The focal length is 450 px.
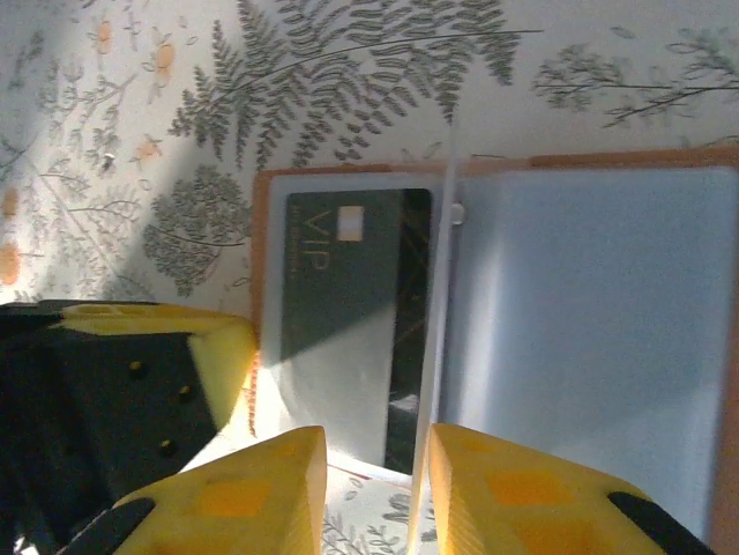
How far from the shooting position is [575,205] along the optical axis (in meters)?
0.115

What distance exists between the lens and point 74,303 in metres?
0.163

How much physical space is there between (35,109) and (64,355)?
0.238 meters

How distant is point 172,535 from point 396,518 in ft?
0.352

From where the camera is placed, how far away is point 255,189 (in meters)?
0.181

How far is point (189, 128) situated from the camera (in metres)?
0.202

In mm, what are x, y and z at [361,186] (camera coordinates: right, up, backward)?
(-3, 28, -142)

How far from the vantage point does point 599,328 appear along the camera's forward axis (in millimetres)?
111

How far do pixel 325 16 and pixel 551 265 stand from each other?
0.122 metres

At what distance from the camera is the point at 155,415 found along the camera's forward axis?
0.134 metres

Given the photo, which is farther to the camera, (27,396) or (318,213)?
(318,213)

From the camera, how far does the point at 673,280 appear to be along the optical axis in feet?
0.340

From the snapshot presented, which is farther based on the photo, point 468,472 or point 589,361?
point 589,361

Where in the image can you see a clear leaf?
[443,289]

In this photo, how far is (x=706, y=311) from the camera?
3.98 inches

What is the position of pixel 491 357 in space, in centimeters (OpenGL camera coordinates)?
(3.3, -2.2, -12.4)

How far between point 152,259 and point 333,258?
0.378 feet

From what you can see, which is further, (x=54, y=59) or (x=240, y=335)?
(x=54, y=59)
